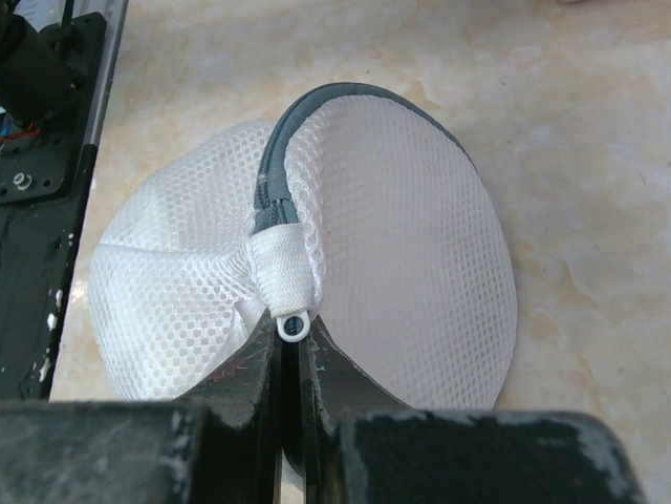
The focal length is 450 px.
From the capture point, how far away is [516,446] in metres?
0.03

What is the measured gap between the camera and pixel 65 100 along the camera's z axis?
1.182 feet

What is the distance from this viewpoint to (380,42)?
0.33m

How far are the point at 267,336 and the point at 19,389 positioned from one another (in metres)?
0.25

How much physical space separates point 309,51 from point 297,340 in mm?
285

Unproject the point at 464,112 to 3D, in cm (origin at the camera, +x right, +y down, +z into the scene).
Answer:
(8.1, -8.7, 29.1)

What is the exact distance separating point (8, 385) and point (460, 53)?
1.209 feet

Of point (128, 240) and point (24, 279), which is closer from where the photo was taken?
point (128, 240)

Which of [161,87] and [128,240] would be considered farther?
[161,87]

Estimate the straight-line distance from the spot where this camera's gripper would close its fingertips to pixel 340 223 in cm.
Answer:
3.4

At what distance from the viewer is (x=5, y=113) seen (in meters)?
0.39

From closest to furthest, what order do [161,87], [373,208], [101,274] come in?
[373,208] < [101,274] < [161,87]

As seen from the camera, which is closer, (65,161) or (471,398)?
(471,398)

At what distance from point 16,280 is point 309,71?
10.24 inches

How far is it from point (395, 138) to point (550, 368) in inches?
5.27

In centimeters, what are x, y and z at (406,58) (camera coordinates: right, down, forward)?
(4.9, -13.4, 31.9)

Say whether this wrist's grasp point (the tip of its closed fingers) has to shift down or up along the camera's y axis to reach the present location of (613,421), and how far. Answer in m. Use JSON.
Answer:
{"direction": "down", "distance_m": 0.054}

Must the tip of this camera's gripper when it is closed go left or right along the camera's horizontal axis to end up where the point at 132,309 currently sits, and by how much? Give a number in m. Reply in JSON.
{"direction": "left", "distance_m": 0.063}

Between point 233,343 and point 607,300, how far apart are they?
0.608 feet

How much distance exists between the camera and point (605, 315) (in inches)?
8.91

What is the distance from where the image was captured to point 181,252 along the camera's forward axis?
0.560 feet

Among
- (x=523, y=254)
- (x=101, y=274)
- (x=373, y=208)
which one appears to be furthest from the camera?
(x=523, y=254)

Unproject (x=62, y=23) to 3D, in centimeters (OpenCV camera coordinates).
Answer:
(-25.3, -21.1, 40.2)

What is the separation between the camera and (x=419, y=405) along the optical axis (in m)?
0.16

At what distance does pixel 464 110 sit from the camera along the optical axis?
0.957 ft

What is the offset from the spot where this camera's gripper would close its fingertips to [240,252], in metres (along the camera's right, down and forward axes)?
(-0.020, -0.021, 0.009)

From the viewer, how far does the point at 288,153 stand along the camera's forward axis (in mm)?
138
